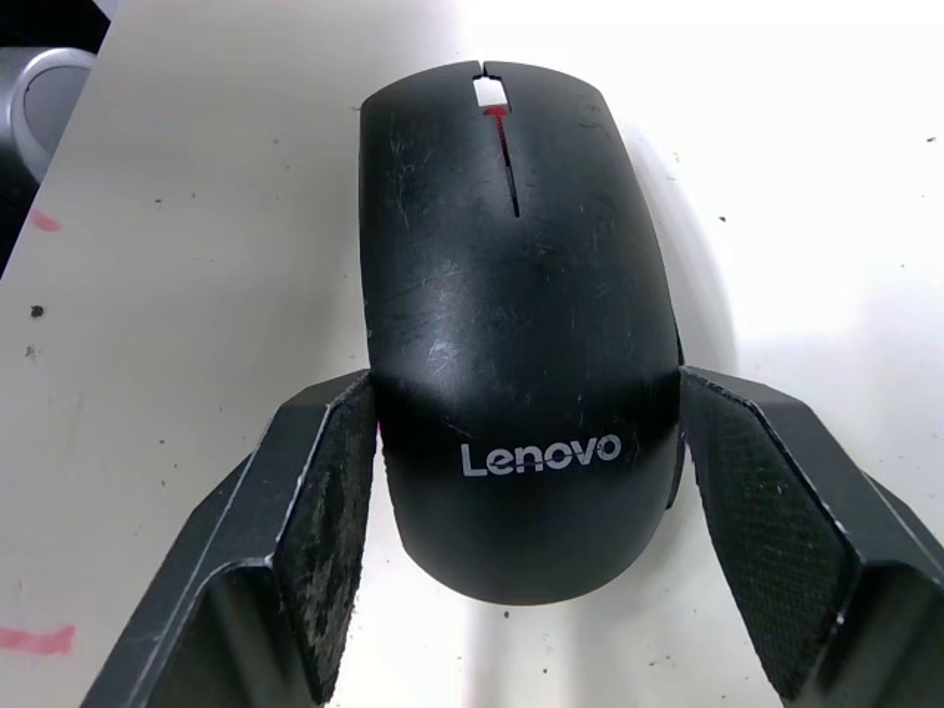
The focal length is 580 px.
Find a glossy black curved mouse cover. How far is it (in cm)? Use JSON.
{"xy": [522, 342], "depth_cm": 8.9}
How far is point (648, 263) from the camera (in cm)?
10.4
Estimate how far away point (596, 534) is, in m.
0.089
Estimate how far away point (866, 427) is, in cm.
12.1
